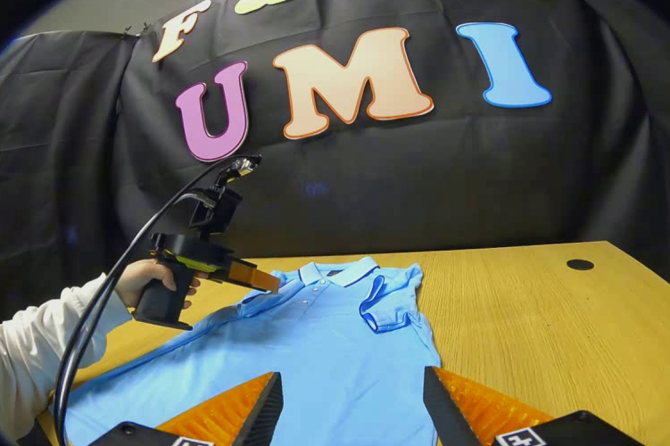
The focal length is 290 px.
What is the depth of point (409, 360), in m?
0.279
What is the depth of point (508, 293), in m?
0.375
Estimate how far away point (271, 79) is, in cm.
57.8
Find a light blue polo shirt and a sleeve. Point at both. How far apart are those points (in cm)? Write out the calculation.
Light blue polo shirt: pixel (333, 332), depth ≈ 35.7 cm
Sleeve: pixel (388, 308), depth ≈ 37.3 cm
Difference in the image plane ≈ 8.0 cm
Depth difference = 37.3 - 35.7 = 1.6 cm
Total distance = √(difference in the image plane² + depth difference²) = √(8.0² + 1.6²) = 8.2 cm
